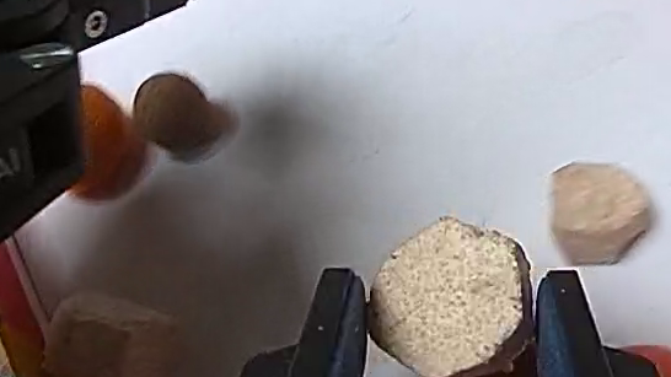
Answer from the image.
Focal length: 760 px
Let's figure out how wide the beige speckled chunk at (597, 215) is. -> Approx. 2.3 centimetres.
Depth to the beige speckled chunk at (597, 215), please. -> Approx. 16.5 centimetres.
